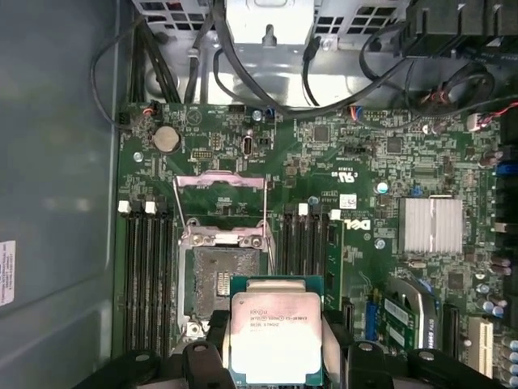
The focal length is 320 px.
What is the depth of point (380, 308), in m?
0.231
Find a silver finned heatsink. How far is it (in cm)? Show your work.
Position in the image: (432, 222)
Edge pixels: (401, 224), (462, 226)
Span in the image = sqrt((462 - 401)**2 + (226 - 224)**2) = 61 px
True span ~ 4.6 cm
Depth = focal length * true span / span in the image = 320 * 4.6 / 61 = 24.1 cm
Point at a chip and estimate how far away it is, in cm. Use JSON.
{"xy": [394, 143], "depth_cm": 25.4}
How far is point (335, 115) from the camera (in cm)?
25.5
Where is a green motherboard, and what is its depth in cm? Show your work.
Position in the image: (338, 177)
Edge pixels: (116, 230), (491, 230)
Span in the image = 491 - 116 = 375 px
True span ~ 29.7 cm
Depth = focal length * true span / span in the image = 320 * 29.7 / 375 = 25.3 cm
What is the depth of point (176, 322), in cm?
25.5
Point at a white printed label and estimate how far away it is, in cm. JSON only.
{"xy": [348, 200], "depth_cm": 25.4}
